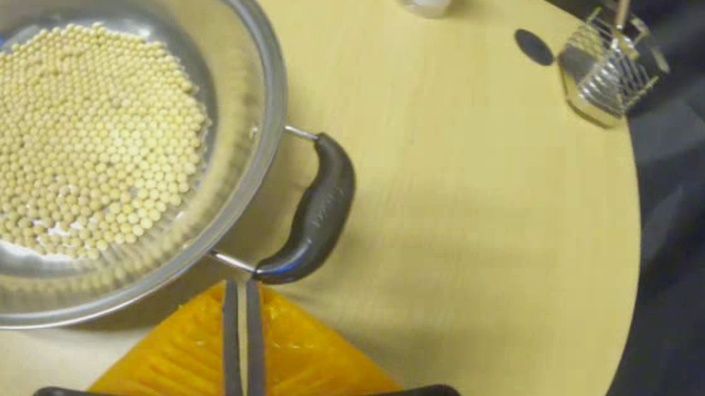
Question: Compute the norm of the vector from the point at column 342, row 95 to the beans at column 77, row 141. Tell me briefly.
Answer: Looks like 7.3 in.

Question: depth of the beans at column 77, row 141
Tell me briefly.
Answer: Somewhere near 7.8 in.

Question: Depth reading at the point at column 342, row 95? Tell me briefly.
Answer: Roughly 11.3 in.

Question: Along the viewing direction, how far away is the point at column 180, row 15? Tell me briefly.
Answer: 8.5 in, roughly.

Question: Checking: how far is the point at column 147, row 328 from the point at column 180, row 15? Tell me briefly.
Answer: Around 8.5 in, point to point.

